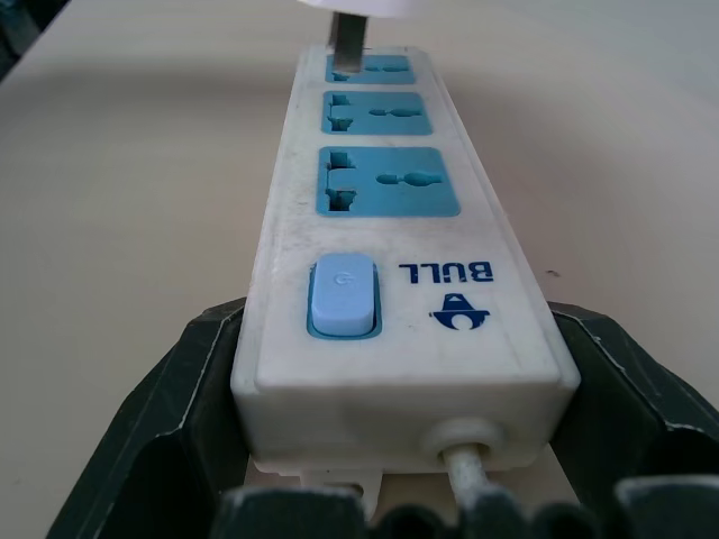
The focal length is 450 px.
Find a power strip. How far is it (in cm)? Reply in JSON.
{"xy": [400, 339], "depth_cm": 7.2}
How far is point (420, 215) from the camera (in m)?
0.10
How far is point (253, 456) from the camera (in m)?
0.08
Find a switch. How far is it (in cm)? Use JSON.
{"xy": [343, 289], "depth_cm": 7.5}
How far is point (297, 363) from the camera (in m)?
0.07
